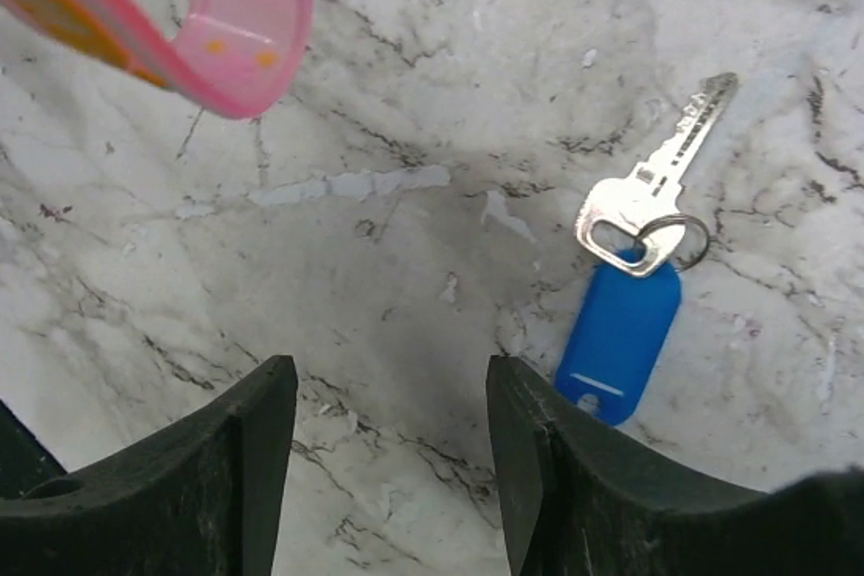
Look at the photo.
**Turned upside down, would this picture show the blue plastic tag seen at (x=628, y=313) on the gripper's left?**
Yes

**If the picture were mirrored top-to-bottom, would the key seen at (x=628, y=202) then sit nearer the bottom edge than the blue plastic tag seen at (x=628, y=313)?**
Yes

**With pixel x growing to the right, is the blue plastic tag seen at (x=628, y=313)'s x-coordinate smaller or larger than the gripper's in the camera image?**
Larger

